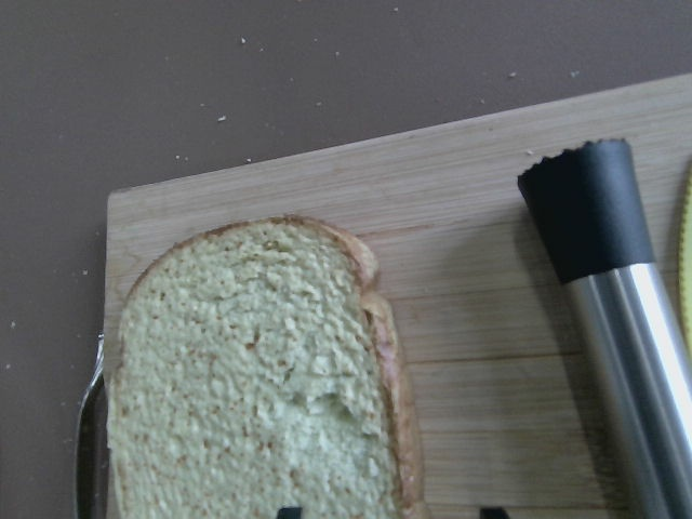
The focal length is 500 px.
- Depth to pixel [491, 32], please. Use millimetres.
- Estimated at 205 mm.
- depth of pixel [634, 96]
Use millimetres.
- Maybe 166 mm.
- Depth of pixel [385, 117] from the viewer (millimetres)?
- Pixel [385, 117] sits about 213 mm away.
- Checking: how far is pixel [383, 103] from my camera right now (millimetres)?
- Estimated at 214 mm.
